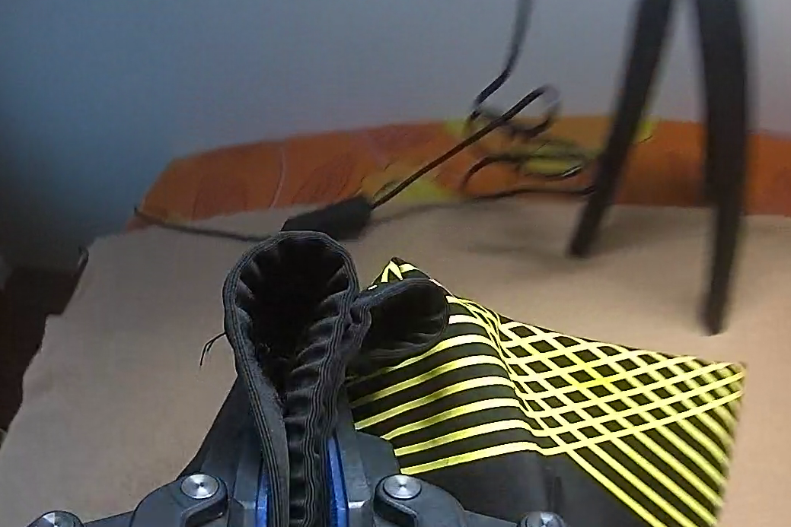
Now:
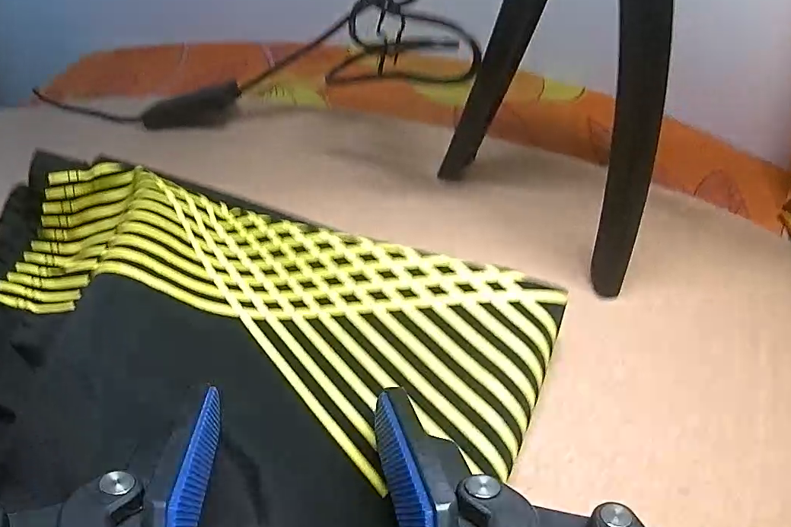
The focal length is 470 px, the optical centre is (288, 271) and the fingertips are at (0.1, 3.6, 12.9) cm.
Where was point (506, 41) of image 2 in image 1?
[619, 138]
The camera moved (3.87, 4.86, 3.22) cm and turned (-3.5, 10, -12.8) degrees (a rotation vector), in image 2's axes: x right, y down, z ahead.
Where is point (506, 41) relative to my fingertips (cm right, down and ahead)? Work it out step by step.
Same point in image 1: (619, 138)
Lens distortion: too large to triangulate
Depth by eye ≈ 14.0 cm
Right of the camera ≈ 7.8 cm
Down from the camera ≈ -8.2 cm
From the fingertips = (right, down, depth) - fingertips = (7.8, -8.2, 14.0) - (0.1, 3.6, 12.9) = (7.7, -11.8, 1.1) cm
Is that point where the fingertips would close? no
